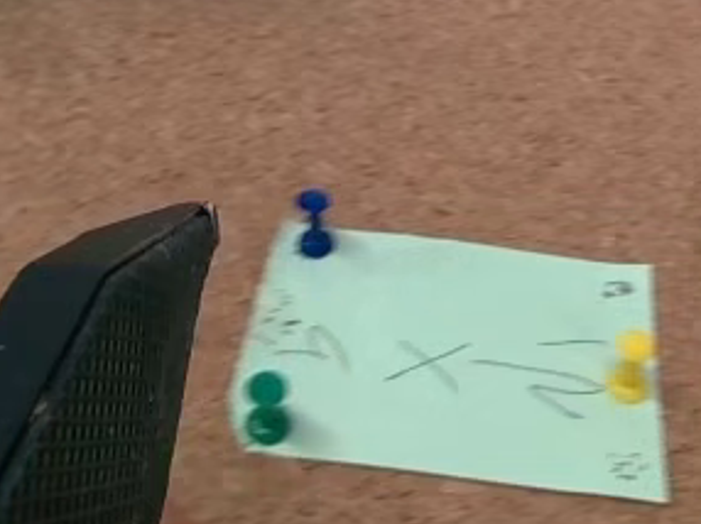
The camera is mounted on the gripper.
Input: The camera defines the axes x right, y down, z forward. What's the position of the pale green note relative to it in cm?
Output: 0.2, 4.2, 17.3
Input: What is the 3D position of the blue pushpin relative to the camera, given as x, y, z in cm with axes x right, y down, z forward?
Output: -2.6, 1.4, 18.6
